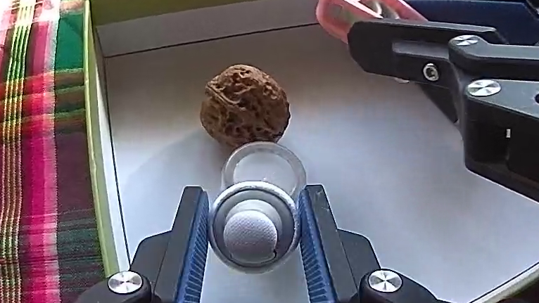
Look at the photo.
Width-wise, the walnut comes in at 3.0 cm.
